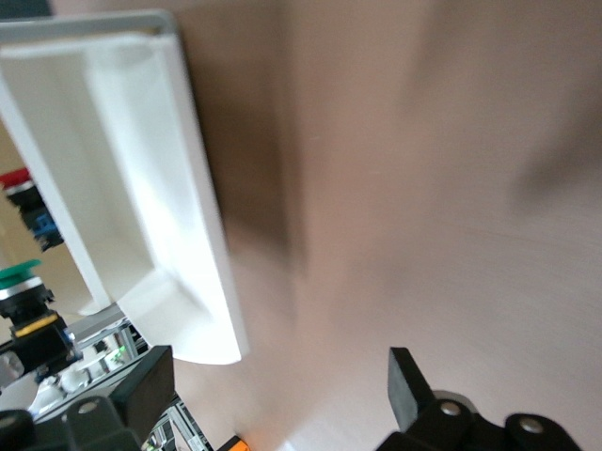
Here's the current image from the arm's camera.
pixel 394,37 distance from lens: 0.193 meters
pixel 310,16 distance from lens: 0.229 meters
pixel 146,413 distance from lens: 0.125 meters
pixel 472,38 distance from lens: 0.166 meters
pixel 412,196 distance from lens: 0.225 meters
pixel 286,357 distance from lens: 0.470 meters
